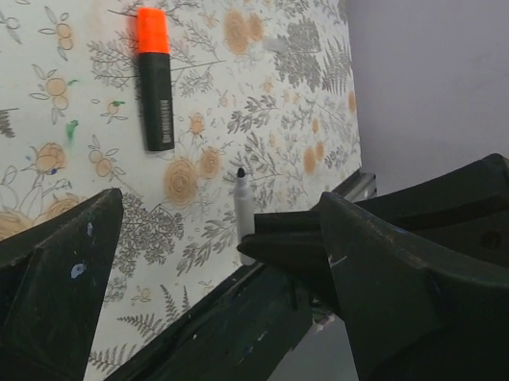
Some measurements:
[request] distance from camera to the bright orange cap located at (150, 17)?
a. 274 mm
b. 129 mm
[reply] a. 274 mm
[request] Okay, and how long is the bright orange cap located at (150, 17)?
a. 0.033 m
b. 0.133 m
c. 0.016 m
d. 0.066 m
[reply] a. 0.033 m
